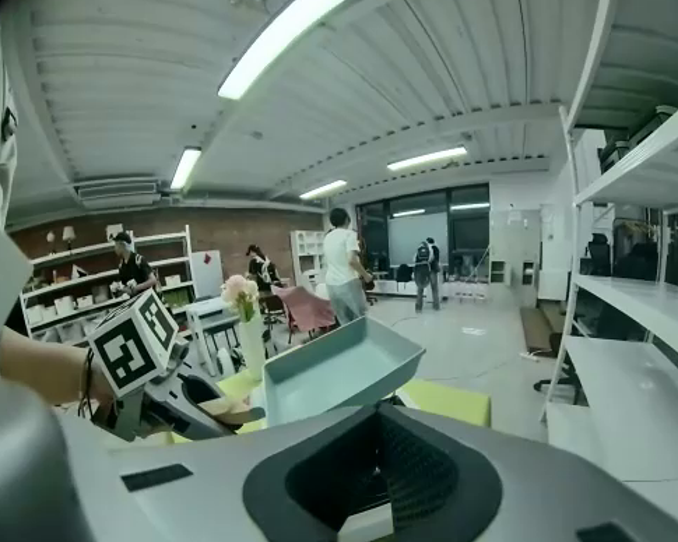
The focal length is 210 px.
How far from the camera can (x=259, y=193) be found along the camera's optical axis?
4.809 meters

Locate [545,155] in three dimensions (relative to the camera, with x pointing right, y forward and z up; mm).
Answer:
(3524, 2524, 2264)

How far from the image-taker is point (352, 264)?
1953 millimetres

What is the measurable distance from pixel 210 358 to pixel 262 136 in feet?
9.391

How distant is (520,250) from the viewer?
2.915 m

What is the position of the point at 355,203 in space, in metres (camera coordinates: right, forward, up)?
(0.411, 5.549, 1.797)

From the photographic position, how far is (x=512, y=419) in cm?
94.3

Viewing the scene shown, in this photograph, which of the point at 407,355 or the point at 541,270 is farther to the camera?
the point at 541,270

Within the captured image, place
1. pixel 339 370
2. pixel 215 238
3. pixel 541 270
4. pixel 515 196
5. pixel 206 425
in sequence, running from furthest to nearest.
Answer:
pixel 215 238 > pixel 515 196 > pixel 541 270 > pixel 339 370 > pixel 206 425

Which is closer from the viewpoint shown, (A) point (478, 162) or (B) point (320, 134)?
(B) point (320, 134)

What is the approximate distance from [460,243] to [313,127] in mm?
3576

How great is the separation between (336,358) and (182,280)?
4.571 m

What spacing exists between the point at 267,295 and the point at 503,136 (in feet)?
14.471

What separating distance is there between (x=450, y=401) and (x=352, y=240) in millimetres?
1644

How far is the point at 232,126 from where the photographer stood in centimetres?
234.6

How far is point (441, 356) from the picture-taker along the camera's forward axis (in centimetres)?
200.6

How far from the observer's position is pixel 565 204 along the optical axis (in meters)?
2.372

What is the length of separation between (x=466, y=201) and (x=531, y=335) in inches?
124.63

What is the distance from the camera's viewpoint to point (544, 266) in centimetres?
262.5

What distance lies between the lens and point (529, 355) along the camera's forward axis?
1.572 metres

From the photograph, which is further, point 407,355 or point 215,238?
point 215,238

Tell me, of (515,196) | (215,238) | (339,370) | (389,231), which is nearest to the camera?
(339,370)

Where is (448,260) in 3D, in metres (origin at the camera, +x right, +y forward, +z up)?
(2.424, 4.358, 0.288)
